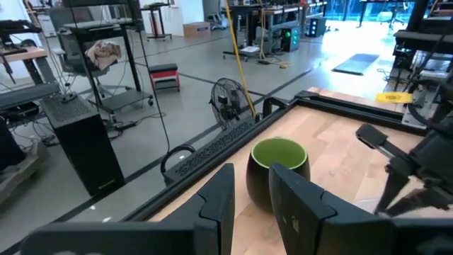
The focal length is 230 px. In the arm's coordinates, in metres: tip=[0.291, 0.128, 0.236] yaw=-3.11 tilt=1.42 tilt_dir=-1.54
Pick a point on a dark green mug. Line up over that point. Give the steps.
Dark green mug: pixel (277, 149)
Going straight down, the gripper lands: below the image
Error right in the image: about 0.070 m
Error up in the image: about 0.237 m
Image right, in the arm's axes = (cos(yaw), sin(yaw)) = (cos(-3.11), sin(-3.11)) = (-1.000, -0.032)
Image up, in the arm's axes = (-sin(yaw), cos(yaw)) = (0.032, -1.000)
Move = error right * image right + error up * image up = 0.070 * (-1.000, -0.032) + 0.237 * (0.032, -1.000) = (-0.062, -0.239) m
Goal = tip + move = (0.291, 0.128) + (-0.062, -0.239) = (0.229, -0.111) m
Distance to move = sqrt((-0.062)^2 + (-0.239)^2) = 0.247 m
Lined up before moving (within 0.02 m)? 0.247 >= 0.02, so no
